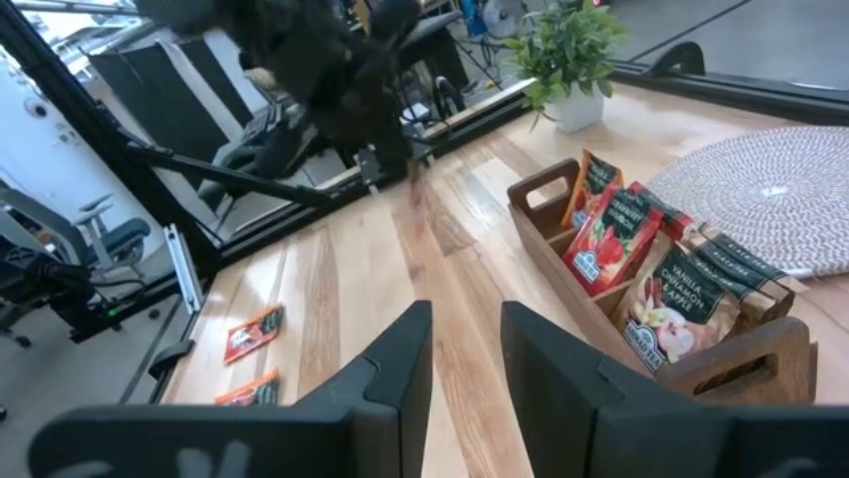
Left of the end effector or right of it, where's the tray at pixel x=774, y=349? right
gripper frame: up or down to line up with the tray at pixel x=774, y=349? down
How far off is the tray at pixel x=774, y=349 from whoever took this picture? 0.193 meters
